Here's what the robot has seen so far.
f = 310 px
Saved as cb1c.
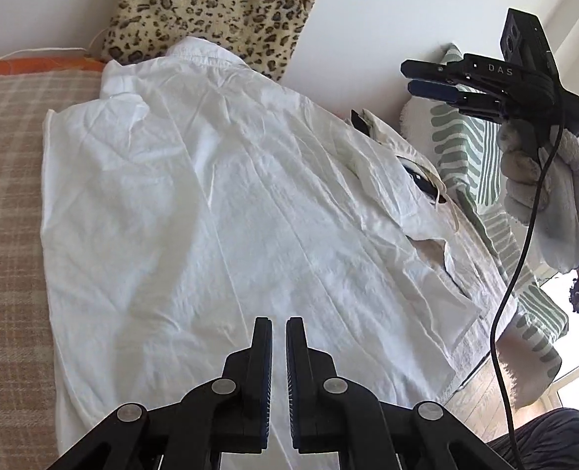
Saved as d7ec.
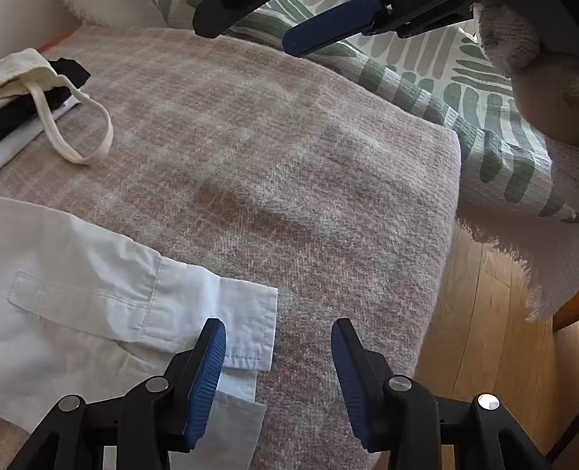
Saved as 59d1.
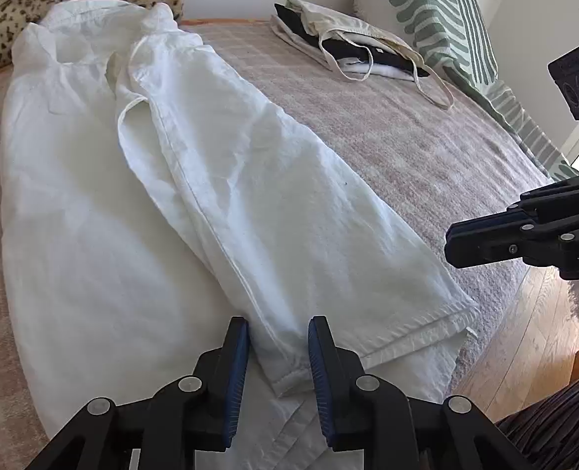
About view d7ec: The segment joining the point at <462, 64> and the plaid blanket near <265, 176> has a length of 23.6 inches.
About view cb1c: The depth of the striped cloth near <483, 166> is 37.4 inches.
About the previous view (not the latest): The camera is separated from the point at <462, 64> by 18.9 inches.
